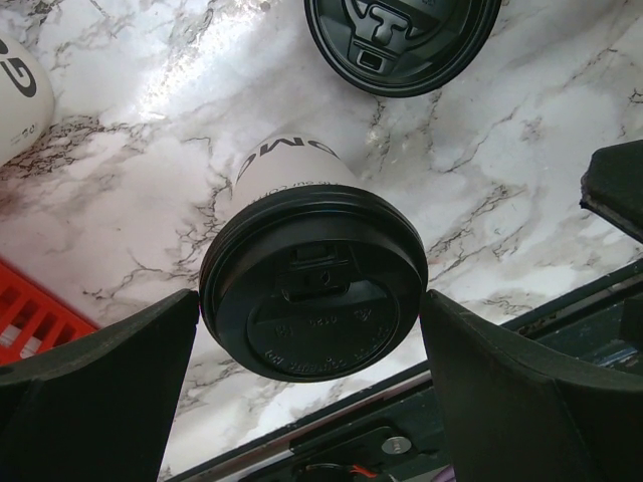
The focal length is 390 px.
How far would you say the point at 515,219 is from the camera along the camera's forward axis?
269 mm

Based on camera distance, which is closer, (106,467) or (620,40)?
(106,467)

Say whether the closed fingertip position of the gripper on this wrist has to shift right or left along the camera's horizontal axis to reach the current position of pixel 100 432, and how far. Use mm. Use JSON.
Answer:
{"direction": "left", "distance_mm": 42}

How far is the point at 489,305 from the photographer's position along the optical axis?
1.019ft

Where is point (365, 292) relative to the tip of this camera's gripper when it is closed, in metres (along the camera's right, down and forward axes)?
(0.021, -0.002, -0.005)

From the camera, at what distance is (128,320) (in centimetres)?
10.7

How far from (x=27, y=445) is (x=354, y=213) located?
10.3 cm

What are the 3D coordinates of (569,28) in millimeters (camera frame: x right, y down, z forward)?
(130, -115, 207)

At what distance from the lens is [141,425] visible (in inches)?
4.04

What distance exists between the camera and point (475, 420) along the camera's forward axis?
0.094 m

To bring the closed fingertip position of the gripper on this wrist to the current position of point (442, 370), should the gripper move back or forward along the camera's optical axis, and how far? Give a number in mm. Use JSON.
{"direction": "back", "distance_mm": 30}

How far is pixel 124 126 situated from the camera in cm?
22.7

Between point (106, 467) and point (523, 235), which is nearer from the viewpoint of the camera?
point (106, 467)

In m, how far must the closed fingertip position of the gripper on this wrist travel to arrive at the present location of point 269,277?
0.021

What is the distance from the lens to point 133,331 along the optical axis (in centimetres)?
9.8

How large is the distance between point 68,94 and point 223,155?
0.292 ft

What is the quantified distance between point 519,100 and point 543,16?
42 mm

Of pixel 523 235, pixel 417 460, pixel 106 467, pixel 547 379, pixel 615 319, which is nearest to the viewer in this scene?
pixel 547 379

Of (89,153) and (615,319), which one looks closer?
(89,153)

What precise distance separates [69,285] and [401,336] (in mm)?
254

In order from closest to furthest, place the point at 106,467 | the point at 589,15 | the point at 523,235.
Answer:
the point at 106,467 < the point at 589,15 < the point at 523,235

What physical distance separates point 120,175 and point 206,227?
61 mm

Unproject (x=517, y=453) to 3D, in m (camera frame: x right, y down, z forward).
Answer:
(0.037, 0.040, 0.074)

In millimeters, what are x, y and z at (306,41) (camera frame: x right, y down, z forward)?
(-9, -108, 207)

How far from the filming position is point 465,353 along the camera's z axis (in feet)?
0.328

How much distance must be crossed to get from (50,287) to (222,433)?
214 mm

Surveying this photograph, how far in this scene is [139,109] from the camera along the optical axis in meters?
0.223
